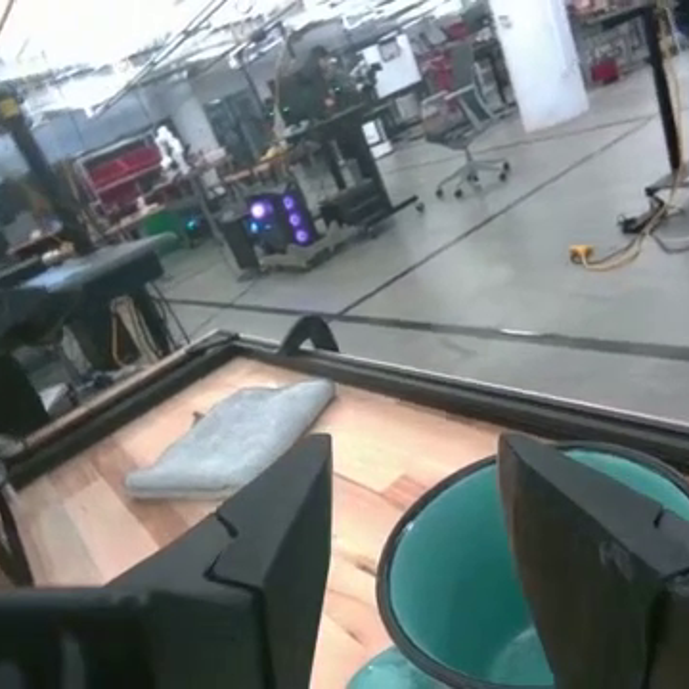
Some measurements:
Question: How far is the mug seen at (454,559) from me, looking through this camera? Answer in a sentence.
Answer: The mug seen at (454,559) sits about 25.1 centimeters away.

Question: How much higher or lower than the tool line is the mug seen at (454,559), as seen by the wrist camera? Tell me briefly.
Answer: About 11.3 centimeters down.

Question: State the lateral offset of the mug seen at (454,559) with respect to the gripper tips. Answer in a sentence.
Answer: It comes to 2.9 centimeters right.

